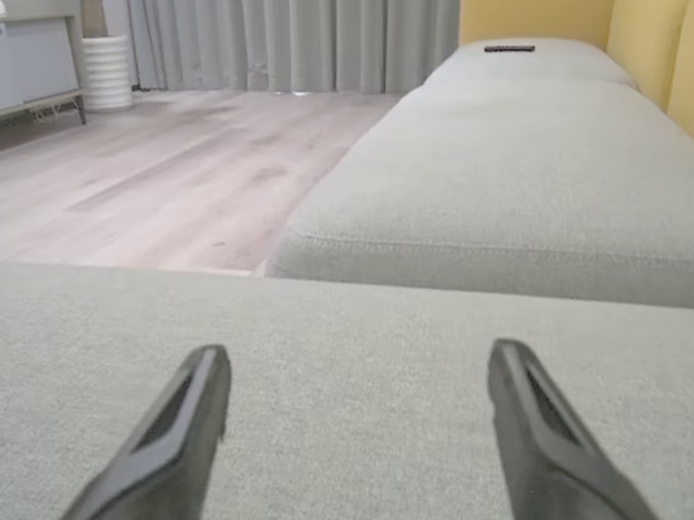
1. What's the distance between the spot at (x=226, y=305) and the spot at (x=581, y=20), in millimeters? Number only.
2639
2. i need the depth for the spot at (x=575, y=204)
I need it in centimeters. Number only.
68
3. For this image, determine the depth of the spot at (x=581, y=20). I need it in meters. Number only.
2.65
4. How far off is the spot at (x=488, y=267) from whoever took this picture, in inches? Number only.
25
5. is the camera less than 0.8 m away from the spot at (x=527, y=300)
Yes.
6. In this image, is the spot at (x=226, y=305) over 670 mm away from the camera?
No.
